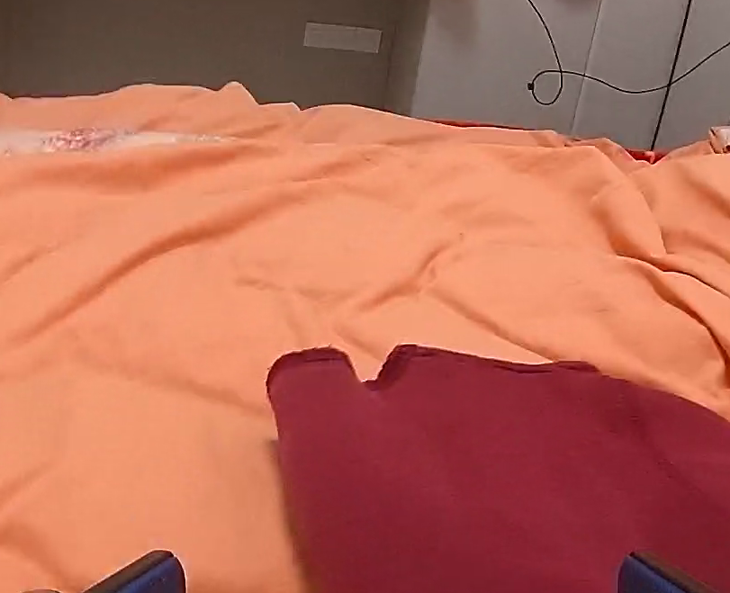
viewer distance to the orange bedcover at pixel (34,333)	36 cm
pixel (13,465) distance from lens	26 cm
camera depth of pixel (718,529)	22 cm
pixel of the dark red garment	(511,495)
